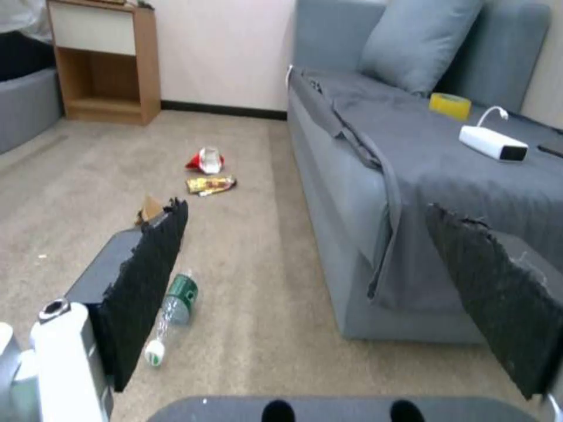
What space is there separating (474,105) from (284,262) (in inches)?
34.36

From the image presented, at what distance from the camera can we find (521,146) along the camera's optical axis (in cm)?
59.7

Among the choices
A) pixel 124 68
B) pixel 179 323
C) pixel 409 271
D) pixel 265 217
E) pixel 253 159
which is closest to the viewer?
pixel 409 271

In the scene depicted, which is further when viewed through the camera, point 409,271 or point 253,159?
point 253,159

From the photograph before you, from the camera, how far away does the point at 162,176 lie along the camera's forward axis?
3.704ft

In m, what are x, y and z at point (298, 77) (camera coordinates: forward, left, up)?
(1.241, -0.071, 0.436)

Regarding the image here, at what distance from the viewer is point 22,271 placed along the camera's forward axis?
68.1cm

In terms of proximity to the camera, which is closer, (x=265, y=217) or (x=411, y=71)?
(x=265, y=217)

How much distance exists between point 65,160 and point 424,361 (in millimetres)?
1346

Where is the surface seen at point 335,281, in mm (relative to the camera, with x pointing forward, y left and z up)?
(679, -125, -125)

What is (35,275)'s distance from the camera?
674mm

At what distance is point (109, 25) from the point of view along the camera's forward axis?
4.543 ft

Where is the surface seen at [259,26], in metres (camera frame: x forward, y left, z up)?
(1.751, 0.140, 0.852)

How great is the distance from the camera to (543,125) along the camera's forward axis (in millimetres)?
896

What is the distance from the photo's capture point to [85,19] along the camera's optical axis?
4.479ft

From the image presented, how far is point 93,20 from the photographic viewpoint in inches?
53.97

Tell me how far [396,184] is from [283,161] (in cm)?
96.9

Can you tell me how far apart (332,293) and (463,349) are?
31.1cm

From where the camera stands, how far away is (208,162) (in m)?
1.189

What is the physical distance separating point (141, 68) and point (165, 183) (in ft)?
2.297

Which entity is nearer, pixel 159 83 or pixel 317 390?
pixel 317 390

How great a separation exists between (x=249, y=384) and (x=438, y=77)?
3.586 feet

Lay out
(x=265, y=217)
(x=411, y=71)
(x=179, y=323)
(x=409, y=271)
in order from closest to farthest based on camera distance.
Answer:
(x=409, y=271) → (x=179, y=323) → (x=265, y=217) → (x=411, y=71)
